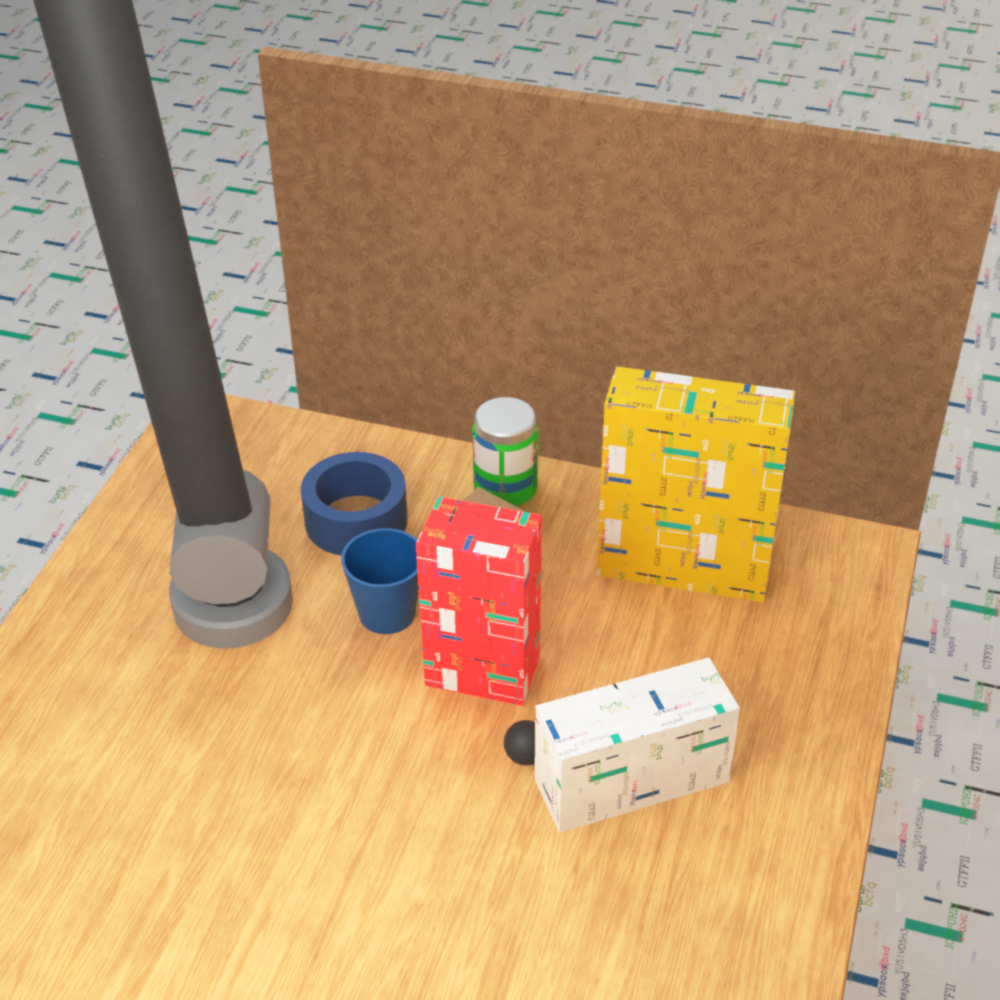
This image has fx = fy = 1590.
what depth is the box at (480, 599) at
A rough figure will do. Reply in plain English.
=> Depth: 1.4 meters.
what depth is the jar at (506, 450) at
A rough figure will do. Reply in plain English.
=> Depth: 1.6 meters.
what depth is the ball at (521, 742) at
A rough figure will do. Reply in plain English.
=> Depth: 1.4 meters.
